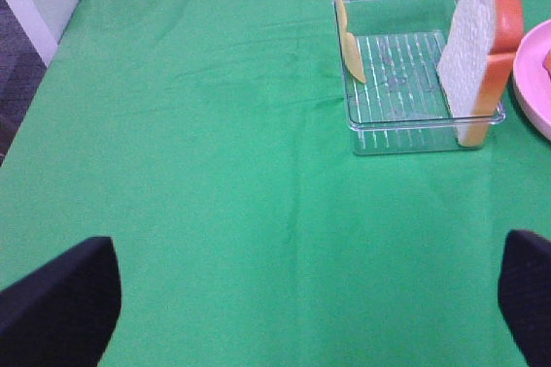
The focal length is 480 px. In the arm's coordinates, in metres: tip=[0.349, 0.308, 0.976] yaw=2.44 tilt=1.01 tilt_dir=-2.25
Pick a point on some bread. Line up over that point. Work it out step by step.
Bread: at (484, 38)
Going straight down, the gripper lands: below the image
Gap right in the image ~ 0.135 m
Gap up in the image ~ 0.241 m
Image right, in the arm's axes = (cos(yaw), sin(yaw)) = (cos(2.44), sin(2.44)) = (-0.764, 0.645)
Image up, in the arm's axes = (-sin(yaw), cos(yaw)) = (-0.645, -0.764)
Move = gap right * image right + gap up * image up = 0.135 * (-0.764, 0.645) + 0.241 * (-0.645, -0.764) = (-0.259, -0.097) m
New position = tip + move = (0.349, 0.308) + (-0.259, -0.097) = (0.090, 0.211) m
Distance to move = sqrt((-0.259)**2 + (-0.097)**2) = 0.277 m
Lined up already (within 0.02 m)? 0.277 >= 0.02, so no
